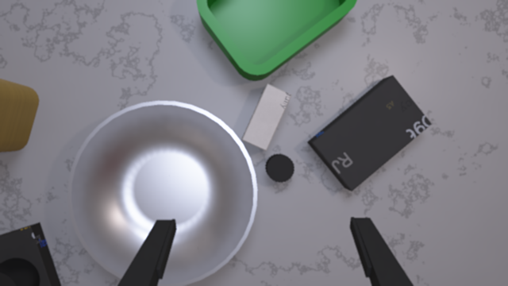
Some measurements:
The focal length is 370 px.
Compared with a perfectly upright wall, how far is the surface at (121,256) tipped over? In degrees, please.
38°
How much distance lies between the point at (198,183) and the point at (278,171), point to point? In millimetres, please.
72 mm
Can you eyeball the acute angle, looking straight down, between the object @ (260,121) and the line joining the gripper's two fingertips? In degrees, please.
65°
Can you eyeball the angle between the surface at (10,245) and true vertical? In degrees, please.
90°
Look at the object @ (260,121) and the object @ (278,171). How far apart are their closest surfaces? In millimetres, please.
8 mm
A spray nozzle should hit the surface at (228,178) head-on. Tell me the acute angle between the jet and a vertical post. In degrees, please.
36°
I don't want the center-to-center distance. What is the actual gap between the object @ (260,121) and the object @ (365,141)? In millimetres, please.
32 mm
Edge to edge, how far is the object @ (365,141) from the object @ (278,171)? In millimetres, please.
22 mm
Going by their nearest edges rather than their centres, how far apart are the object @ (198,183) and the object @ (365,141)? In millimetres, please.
55 mm
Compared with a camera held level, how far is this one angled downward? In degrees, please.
87°
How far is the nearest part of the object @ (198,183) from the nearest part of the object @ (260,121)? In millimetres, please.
8 mm
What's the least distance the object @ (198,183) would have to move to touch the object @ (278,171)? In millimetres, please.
18 mm
